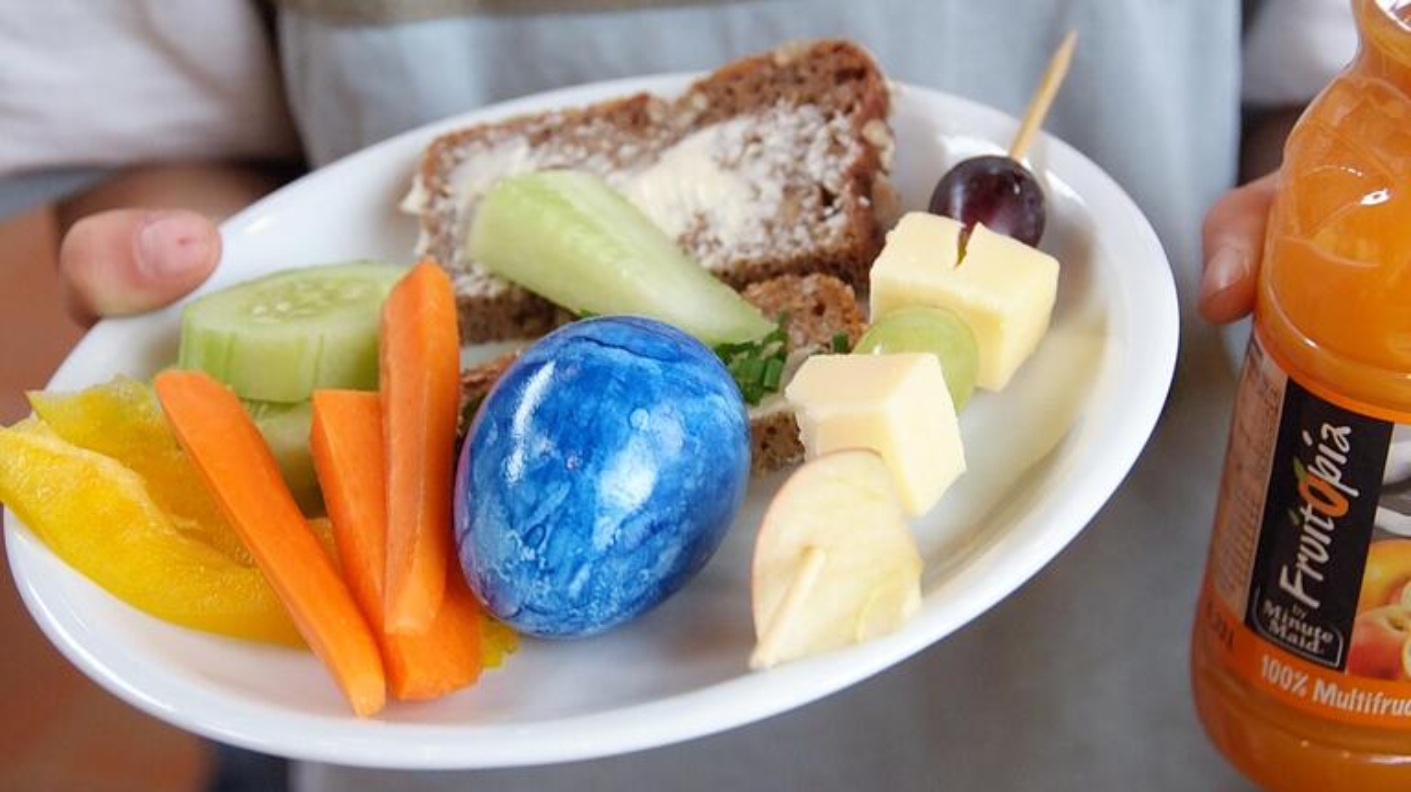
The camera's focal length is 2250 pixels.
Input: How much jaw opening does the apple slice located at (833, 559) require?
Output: 0.028 m
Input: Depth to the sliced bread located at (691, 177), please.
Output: 0.484 m
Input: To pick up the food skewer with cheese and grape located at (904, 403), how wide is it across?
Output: 0.029 m
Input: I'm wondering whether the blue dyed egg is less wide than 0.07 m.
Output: yes
